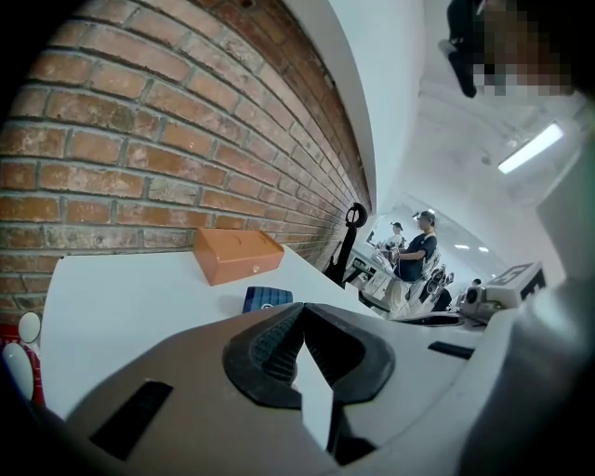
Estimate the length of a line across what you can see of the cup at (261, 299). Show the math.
True span ≈ 9.1 cm
Edges: (244, 299), (292, 299)
Apparent span = 292 - 244 = 48 px
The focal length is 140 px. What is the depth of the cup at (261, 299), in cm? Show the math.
Depth = focal length * true span / apparent span = 140 * 9.1 / 48 = 26.5 cm
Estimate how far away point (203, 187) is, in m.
0.289
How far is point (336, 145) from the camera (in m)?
0.606
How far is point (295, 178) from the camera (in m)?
0.526
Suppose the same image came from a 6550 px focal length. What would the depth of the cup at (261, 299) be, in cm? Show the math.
Depth = focal length * true span / apparent span = 6550 * 9.1 / 48 = 1241.8 cm
